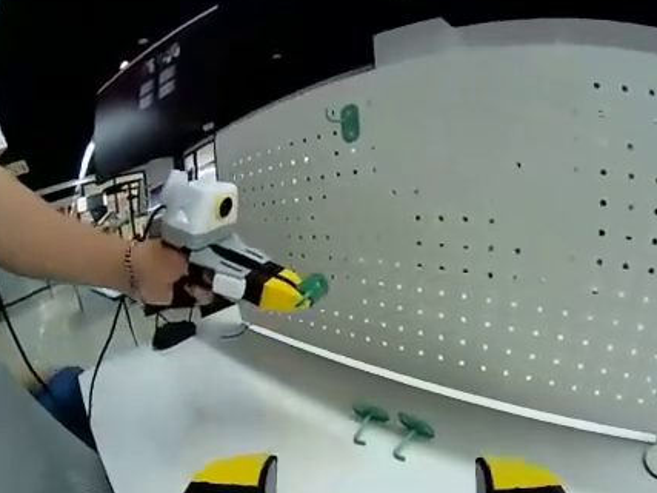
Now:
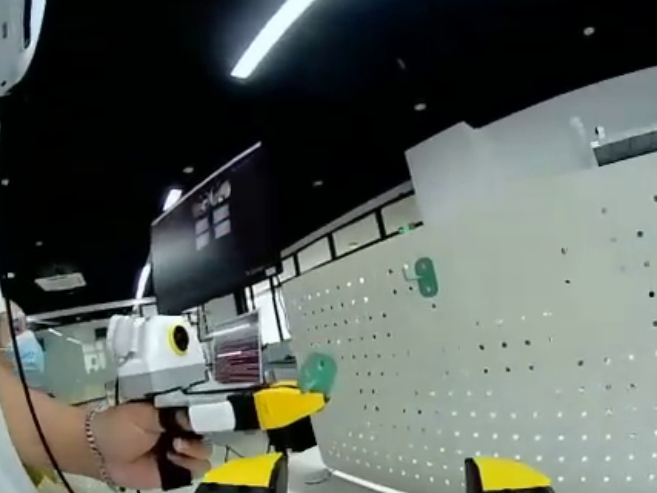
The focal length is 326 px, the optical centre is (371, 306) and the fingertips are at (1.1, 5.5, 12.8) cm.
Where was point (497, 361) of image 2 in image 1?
[430, 234]
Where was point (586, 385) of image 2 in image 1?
[520, 276]
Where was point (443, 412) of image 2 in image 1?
[370, 280]
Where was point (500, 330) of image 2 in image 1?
[438, 202]
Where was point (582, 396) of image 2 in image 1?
[514, 286]
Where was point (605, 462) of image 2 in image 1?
[524, 356]
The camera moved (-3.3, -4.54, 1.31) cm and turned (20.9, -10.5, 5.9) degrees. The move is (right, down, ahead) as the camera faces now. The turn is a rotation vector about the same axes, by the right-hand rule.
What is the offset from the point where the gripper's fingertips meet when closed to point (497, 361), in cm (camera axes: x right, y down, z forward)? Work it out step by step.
Match in image 1: (430, 234)
Lens distortion: too large to triangulate
Depth by eye ≈ 31.5 cm
Right of the camera ≈ 13.0 cm
Down from the camera ≈ 5.7 cm
From the fingertips = (right, down, depth) - fingertips = (13.0, 5.7, 31.5) - (1.1, 5.5, 12.8) = (11.9, 0.2, 18.7) cm
Between the fingers? no
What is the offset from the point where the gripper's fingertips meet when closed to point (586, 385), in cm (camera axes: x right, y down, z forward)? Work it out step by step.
Match in image 1: (520, 276)
Lens distortion: too large to triangulate
Depth by eye ≈ 24.9 cm
Right of the camera ≈ 20.1 cm
Down from the camera ≈ 7.4 cm
From the fingertips = (right, down, depth) - fingertips = (20.1, 7.4, 24.9) - (1.1, 5.5, 12.8) = (19.0, 1.9, 12.1) cm
Between the fingers? no
